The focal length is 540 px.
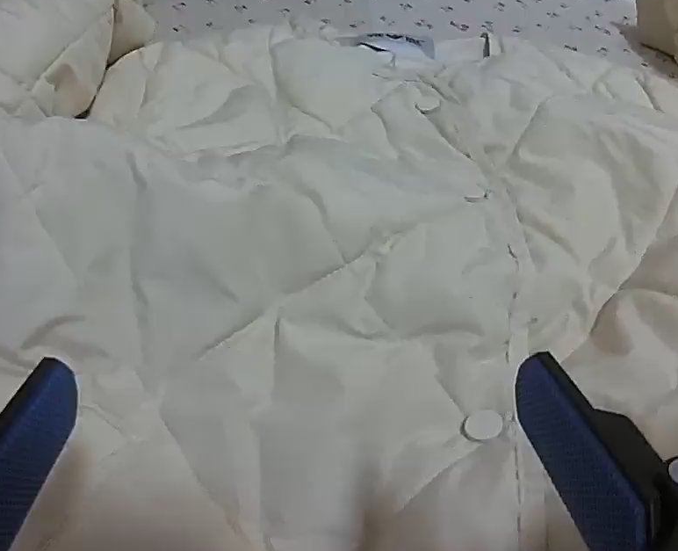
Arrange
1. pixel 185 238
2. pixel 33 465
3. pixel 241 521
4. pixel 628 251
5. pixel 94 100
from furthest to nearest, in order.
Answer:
pixel 94 100
pixel 628 251
pixel 185 238
pixel 241 521
pixel 33 465

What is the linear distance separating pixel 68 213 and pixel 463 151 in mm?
218

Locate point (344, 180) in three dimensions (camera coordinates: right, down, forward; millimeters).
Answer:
(3, -42, 237)

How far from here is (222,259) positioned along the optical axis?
211 millimetres

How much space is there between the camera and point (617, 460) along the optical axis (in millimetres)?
79

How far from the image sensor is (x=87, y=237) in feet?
0.653

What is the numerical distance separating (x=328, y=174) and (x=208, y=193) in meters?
0.056

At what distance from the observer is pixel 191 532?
0.170 m

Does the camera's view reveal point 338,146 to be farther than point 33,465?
Yes

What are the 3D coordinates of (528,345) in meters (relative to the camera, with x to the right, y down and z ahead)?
(0.083, 0.032, 0.226)

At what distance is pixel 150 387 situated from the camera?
7.97 inches

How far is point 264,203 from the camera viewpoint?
21.6 cm

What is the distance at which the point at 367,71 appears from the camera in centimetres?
35.9

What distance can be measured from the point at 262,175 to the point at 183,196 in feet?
0.117

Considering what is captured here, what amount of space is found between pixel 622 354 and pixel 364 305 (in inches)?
4.43

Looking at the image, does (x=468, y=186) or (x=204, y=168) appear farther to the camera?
(x=468, y=186)

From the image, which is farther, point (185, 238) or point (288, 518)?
point (185, 238)

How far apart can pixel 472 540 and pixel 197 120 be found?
26.6 centimetres

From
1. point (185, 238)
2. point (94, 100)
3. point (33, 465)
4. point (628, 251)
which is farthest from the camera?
point (94, 100)

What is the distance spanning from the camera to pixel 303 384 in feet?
0.665

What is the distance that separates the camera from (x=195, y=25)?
1.478 feet

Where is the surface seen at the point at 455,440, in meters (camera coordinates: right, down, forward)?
(0.045, 0.064, 0.198)
